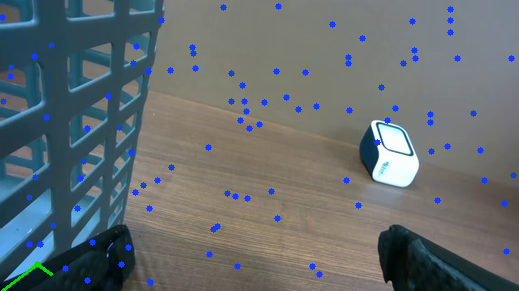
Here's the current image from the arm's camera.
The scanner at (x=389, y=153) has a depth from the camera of 50 centimetres.
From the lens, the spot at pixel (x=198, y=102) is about 61 centimetres away.
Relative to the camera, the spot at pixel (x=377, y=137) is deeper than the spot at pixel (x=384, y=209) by 8 centimetres.
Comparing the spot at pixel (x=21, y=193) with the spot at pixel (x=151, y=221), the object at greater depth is the spot at pixel (x=151, y=221).
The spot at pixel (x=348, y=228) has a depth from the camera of 38 centimetres.
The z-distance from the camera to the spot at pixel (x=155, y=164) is 38 centimetres.
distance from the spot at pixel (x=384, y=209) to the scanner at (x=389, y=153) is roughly 12 centimetres
